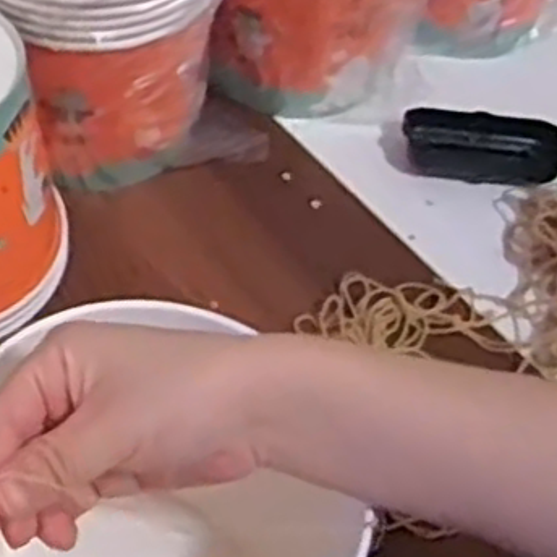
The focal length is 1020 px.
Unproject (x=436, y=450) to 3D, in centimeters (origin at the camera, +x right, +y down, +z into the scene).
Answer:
(5.5, 6.0, 36.7)

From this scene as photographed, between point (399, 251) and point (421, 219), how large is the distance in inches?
1.26

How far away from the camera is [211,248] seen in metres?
0.68

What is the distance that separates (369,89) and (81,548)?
409 millimetres

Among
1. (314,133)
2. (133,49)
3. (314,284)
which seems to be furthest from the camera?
(314,133)

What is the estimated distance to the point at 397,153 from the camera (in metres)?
0.73

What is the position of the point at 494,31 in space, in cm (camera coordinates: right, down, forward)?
(16.9, -19.4, 80.0)

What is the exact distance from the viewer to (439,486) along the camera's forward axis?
0.37 meters

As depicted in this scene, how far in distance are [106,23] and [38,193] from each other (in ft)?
0.34

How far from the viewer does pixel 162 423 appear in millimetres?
351

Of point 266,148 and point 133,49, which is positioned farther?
point 266,148

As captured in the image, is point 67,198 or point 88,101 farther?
point 67,198

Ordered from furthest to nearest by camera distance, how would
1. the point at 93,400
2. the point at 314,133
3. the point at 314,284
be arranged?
the point at 314,133
the point at 314,284
the point at 93,400

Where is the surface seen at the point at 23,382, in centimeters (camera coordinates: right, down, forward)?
(-8.7, 3.6, 34.3)

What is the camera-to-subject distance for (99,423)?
1.126ft

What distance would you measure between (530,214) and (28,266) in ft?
1.10

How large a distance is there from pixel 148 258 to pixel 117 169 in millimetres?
63

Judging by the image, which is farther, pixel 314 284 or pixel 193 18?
pixel 314 284

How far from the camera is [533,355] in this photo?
2.062 ft

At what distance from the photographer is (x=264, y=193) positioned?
2.319 feet

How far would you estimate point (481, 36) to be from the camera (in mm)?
802

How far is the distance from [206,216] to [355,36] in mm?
158

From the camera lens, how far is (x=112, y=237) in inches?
26.16
